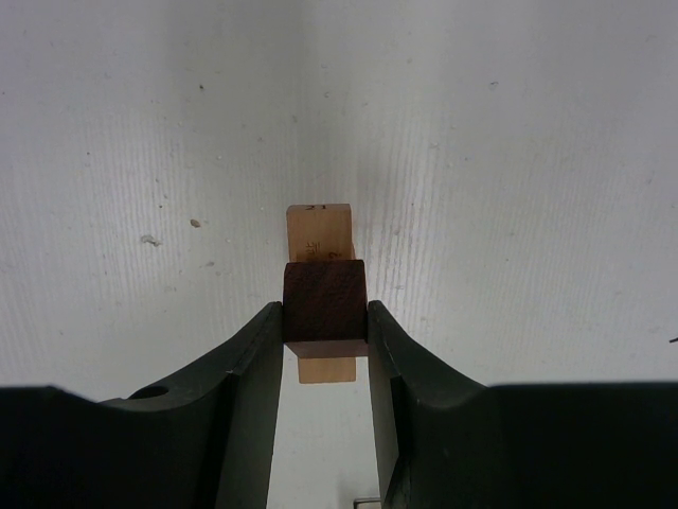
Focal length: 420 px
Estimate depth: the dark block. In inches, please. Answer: 5.8
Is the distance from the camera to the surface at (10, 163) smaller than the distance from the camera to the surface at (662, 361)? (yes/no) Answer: Yes
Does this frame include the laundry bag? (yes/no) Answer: No
